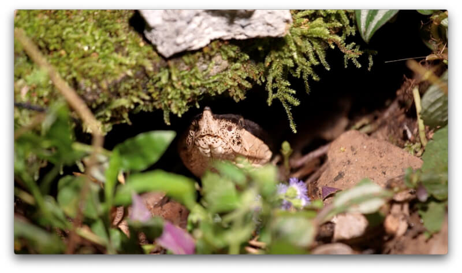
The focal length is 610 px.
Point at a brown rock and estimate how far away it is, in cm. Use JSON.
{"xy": [363, 161], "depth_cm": 22.8}
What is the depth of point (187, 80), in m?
0.20
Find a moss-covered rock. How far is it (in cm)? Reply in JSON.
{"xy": [161, 79], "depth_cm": 19.3}
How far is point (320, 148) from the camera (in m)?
0.27
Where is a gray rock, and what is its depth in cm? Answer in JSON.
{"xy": [210, 27], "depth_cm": 19.1}
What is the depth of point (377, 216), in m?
0.18
